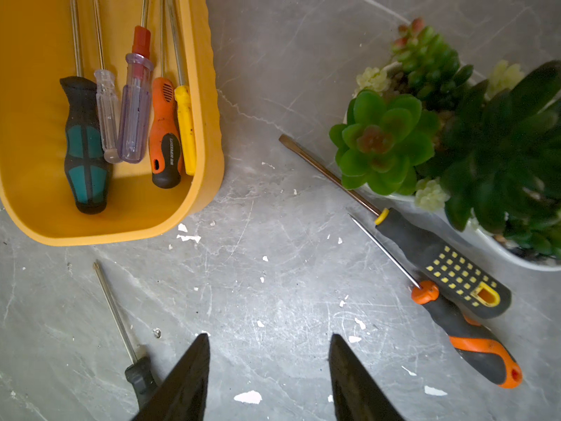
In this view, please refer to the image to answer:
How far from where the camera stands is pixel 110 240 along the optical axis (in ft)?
0.499

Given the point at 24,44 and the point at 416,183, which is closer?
the point at 416,183

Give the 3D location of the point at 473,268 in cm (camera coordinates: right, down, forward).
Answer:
(12.8, 3.6, 17.0)

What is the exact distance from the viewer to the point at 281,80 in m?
0.199

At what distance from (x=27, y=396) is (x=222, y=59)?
1.314ft

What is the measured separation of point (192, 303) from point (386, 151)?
0.654 feet

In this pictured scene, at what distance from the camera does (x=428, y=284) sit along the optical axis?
0.188 meters

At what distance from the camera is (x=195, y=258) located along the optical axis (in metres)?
0.216

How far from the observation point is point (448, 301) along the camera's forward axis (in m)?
0.184

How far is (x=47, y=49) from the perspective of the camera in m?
0.196

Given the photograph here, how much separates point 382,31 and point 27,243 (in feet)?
1.282

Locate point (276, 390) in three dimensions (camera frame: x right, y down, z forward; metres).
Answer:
(-0.005, 0.153, 0.216)

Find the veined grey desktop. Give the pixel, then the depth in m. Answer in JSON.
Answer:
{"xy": [268, 204], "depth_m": 0.206}

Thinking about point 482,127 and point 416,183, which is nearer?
point 482,127

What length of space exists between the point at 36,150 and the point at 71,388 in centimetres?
23.6

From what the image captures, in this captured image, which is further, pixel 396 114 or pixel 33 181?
pixel 33 181

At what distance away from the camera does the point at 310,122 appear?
0.199m

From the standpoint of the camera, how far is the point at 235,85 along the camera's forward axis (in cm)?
20.3
